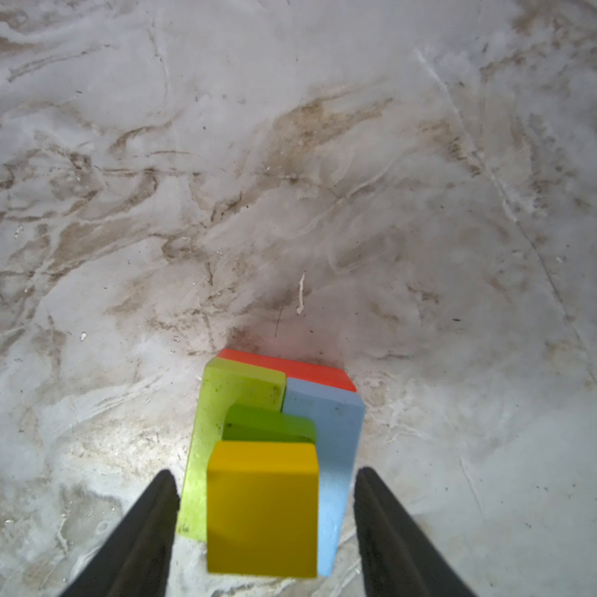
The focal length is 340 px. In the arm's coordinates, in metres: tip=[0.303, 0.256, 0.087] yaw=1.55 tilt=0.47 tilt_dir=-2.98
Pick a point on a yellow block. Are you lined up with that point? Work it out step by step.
Yellow block: at (261, 475)
Spot straight below the gripper: (262, 487)
Offset right in the image ~ 0.001 m
Offset up in the image ~ 0.006 m
Image right, in the arm's axes = (cos(yaw), sin(yaw)) = (cos(1.55), sin(1.55)) = (0.021, 1.000)
Image up, in the arm's axes = (-sin(yaw), cos(yaw)) = (-1.000, 0.021)
Move = offset right * image right + offset up * image up = 0.001 * (0.021, 1.000) + 0.006 * (-1.000, 0.021) = (-0.006, 0.001) m
Goal = tip + move = (0.303, 0.256) + (-0.006, 0.001) = (0.297, 0.257) m
Length of the move = sqrt((-0.006)**2 + 0.001**2) = 0.006 m
Lined up (within 0.02 m)? 0.006 < 0.02, so yes
